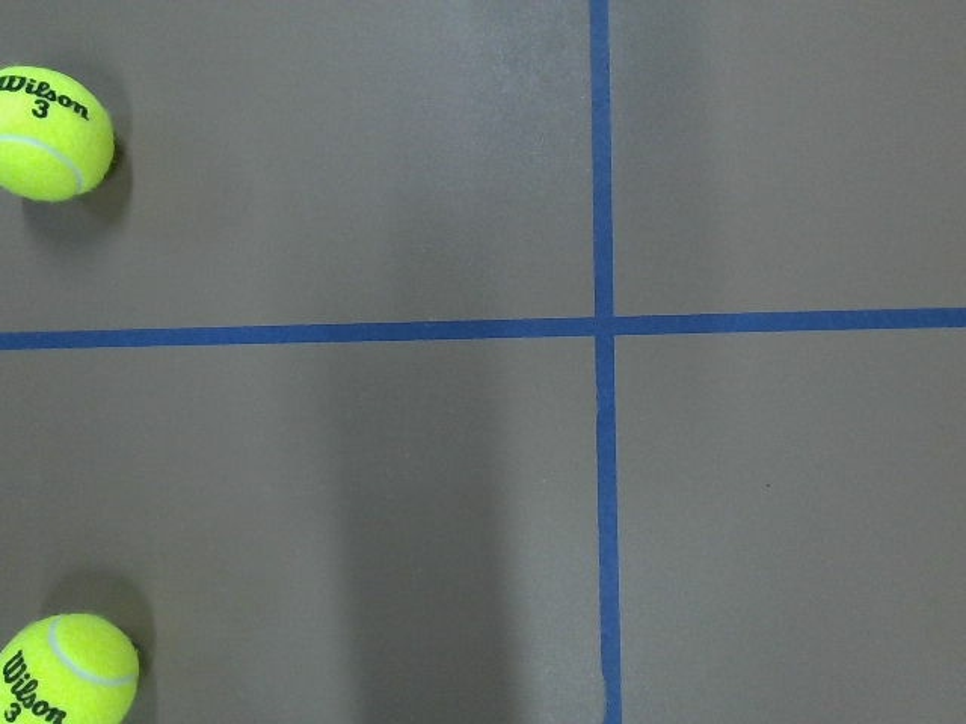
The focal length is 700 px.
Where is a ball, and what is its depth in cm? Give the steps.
Position in the image: (55, 127)
Endpoints: (57, 73), (57, 199)
Span in the image = 199 − 73 = 126 px
True span ≈ 6.4 cm
Depth = focal length × true span / span in the image = 700 × 6.4 / 126 = 35.6 cm
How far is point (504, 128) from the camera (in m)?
0.378
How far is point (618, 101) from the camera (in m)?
0.373
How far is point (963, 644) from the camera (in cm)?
34.7
